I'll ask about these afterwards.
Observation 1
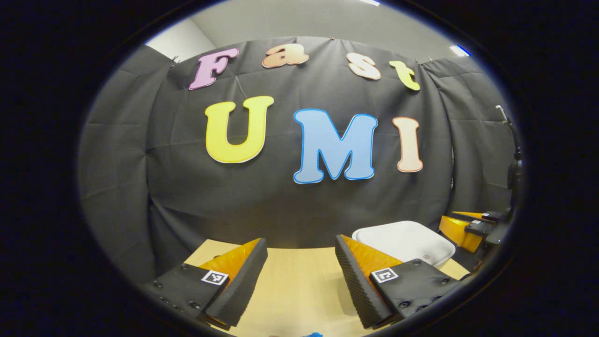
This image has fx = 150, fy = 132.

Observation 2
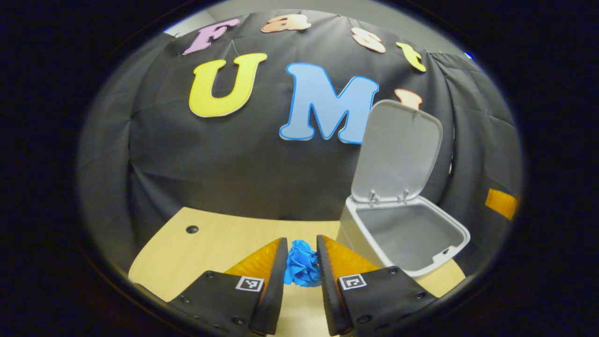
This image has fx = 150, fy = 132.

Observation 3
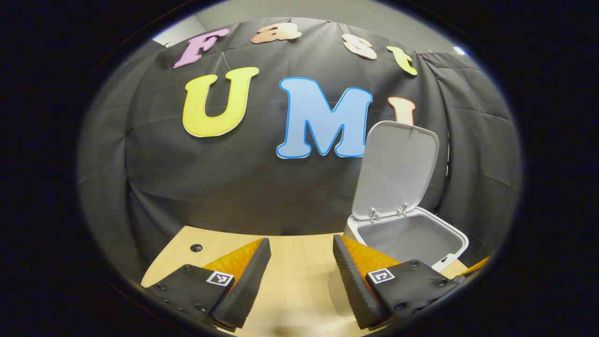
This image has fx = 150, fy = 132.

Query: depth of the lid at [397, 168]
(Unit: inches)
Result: That's 8.6 inches.
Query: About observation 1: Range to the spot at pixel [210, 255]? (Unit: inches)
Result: Roughly 18.3 inches.
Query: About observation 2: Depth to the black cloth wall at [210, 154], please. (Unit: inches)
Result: Roughly 18.0 inches from the viewpoint.
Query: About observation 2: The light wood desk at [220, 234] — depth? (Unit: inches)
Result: Roughly 17.7 inches from the viewpoint.
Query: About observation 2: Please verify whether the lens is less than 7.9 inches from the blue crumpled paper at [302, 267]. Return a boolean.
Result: True
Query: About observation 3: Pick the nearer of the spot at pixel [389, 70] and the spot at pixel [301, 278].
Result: Looks like the spot at pixel [301, 278].
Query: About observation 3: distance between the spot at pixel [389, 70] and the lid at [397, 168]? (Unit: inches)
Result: About 24.7 inches, straight-line.
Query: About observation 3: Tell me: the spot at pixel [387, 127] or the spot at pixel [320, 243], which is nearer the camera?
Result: The spot at pixel [387, 127].
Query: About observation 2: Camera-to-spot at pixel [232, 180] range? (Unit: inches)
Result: I'd say 19.5 inches.
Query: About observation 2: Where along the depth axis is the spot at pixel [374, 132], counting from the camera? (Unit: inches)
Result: Roughly 7.6 inches from the viewpoint.
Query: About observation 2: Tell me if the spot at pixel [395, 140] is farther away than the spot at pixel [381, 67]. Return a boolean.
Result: False
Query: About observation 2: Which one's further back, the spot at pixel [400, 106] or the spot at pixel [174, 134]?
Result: The spot at pixel [174, 134] lies farther out.
